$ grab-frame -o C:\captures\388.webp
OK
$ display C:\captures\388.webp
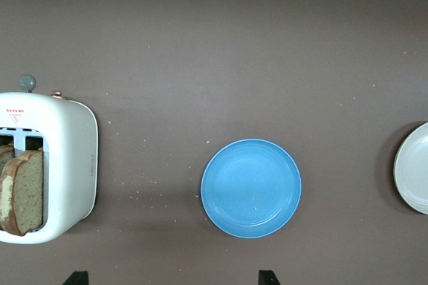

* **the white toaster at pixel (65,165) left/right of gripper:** left
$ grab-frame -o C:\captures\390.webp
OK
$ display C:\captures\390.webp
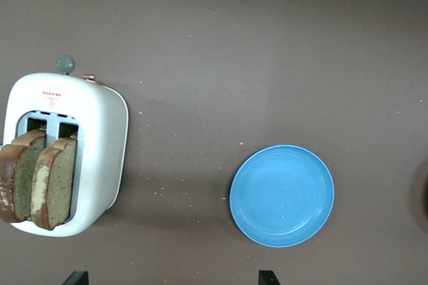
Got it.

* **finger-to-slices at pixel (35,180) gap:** 225 mm
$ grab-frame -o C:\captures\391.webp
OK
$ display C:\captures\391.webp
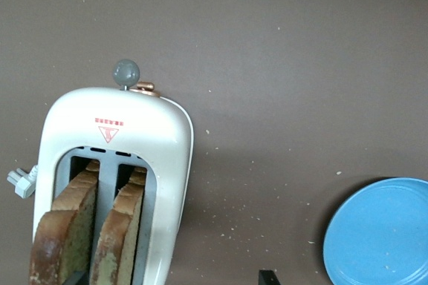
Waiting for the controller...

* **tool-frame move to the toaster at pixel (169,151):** 10 mm to the left; 69 mm up; 85 mm forward
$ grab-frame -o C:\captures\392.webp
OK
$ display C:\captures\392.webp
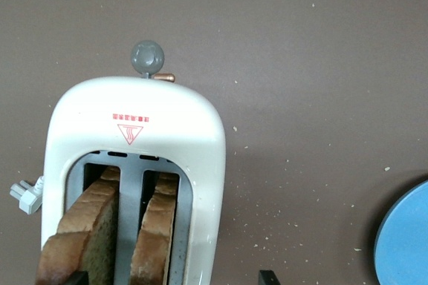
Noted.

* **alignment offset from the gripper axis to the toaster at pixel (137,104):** 25 mm to the left; 101 mm up
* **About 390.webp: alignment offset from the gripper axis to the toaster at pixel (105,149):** 112 mm to the left; 66 mm up
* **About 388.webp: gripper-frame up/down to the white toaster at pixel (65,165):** 43 mm up
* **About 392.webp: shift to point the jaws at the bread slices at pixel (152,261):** 10 mm to the left; 16 mm up
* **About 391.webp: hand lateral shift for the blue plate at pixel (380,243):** 286 mm to the right
